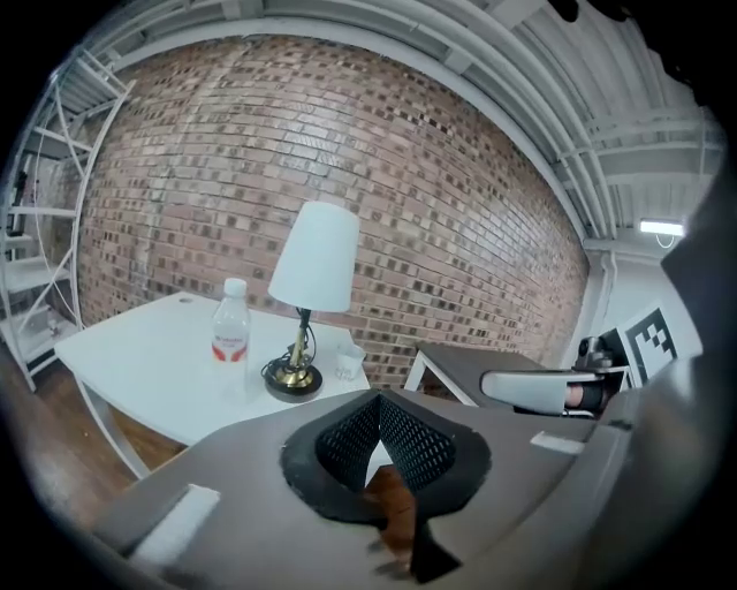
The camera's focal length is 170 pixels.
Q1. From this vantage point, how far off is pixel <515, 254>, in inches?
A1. 40.1

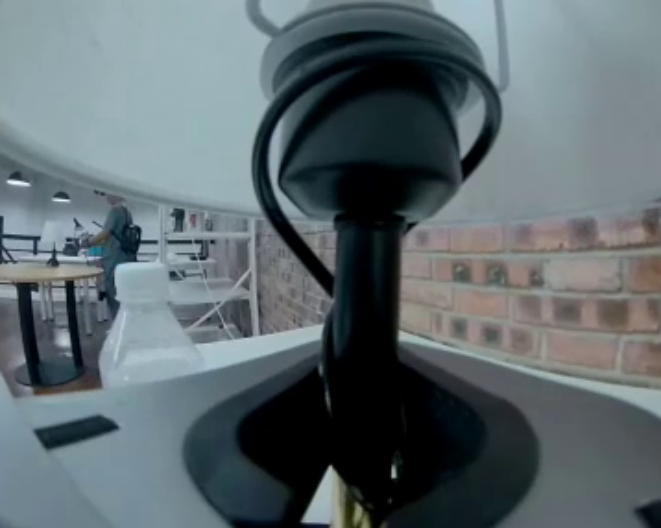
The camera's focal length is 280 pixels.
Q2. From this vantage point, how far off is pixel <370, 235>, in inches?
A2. 3.1

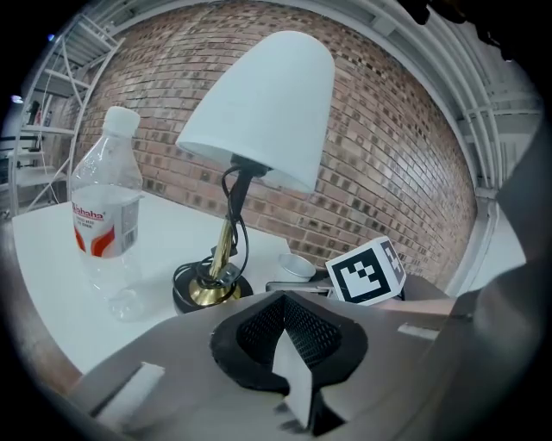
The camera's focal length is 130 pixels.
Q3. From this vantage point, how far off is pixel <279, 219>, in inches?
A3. 23.3

